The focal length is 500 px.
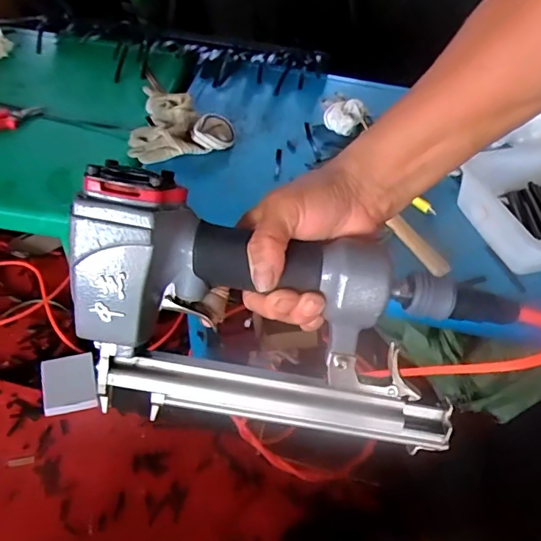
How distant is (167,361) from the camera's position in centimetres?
33.5

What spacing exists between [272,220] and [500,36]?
0.569 ft

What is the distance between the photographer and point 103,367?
323mm

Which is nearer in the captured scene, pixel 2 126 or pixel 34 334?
pixel 2 126

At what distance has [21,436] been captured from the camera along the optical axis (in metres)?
0.97

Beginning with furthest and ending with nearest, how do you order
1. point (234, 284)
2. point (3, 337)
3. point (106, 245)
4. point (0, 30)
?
point (3, 337)
point (0, 30)
point (234, 284)
point (106, 245)

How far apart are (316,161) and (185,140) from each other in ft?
0.72

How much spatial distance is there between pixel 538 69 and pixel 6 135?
812mm

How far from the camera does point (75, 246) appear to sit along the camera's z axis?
28.2 centimetres

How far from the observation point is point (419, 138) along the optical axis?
1.024ft

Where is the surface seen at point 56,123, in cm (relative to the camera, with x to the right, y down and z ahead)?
(-37.6, -25.9, 86.9)

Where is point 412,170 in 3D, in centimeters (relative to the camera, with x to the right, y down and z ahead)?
(9.0, -6.3, 31.9)

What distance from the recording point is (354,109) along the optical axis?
0.89 metres

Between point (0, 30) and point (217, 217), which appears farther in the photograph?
point (0, 30)

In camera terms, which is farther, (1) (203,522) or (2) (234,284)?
(1) (203,522)

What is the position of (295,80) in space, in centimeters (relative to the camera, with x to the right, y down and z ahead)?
(5.0, -39.0, 103.2)

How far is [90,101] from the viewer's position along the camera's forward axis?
94.1 cm

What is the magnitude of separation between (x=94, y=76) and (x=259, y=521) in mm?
921

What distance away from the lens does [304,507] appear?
888mm

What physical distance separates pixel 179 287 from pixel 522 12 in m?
0.26

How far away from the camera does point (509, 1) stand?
0.30 metres

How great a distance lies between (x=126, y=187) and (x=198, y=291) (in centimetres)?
7.8

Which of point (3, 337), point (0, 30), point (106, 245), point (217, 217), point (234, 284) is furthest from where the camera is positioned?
point (3, 337)
